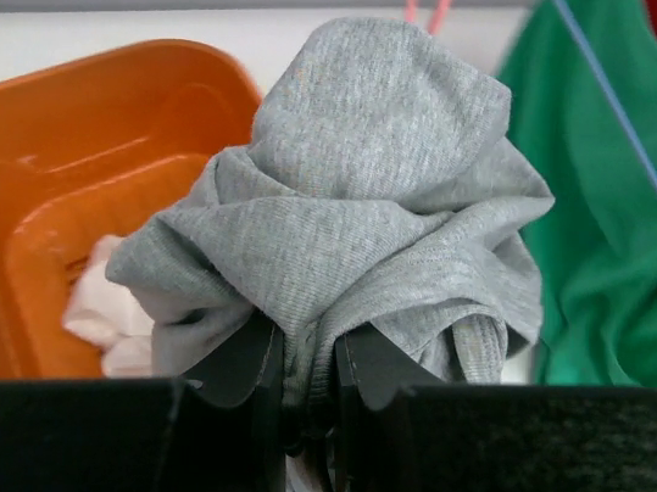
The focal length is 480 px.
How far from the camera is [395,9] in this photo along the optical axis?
72.7 centimetres

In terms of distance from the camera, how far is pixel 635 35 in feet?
1.20

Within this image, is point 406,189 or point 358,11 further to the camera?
point 358,11

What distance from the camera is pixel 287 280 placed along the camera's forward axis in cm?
10.4

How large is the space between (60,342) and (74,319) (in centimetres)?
5.4

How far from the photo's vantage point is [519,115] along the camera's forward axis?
1.592 ft

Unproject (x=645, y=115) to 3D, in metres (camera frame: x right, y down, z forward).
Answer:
(0.248, -0.102, 0.374)

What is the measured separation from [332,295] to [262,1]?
0.70m

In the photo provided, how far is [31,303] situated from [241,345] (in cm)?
42.9

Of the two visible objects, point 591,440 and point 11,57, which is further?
point 11,57

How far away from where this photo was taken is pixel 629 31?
0.37m

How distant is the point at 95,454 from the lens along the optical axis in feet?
0.10

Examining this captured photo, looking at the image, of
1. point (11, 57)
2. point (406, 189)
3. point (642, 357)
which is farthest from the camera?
point (11, 57)

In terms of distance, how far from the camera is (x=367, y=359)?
0.285ft

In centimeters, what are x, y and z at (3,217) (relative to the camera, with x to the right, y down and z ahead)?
(-30.5, -2.7, 43.6)

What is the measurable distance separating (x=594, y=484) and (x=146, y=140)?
50.9 cm

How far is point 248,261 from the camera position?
108 millimetres

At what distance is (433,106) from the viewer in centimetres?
13.6

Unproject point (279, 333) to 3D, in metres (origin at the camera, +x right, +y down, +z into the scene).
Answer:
(-0.010, 0.018, 0.101)

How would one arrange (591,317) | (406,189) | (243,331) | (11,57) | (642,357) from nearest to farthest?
(243,331)
(406,189)
(642,357)
(591,317)
(11,57)

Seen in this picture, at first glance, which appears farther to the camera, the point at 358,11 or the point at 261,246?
the point at 358,11

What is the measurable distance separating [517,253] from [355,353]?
93 millimetres

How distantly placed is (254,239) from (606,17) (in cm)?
41.8
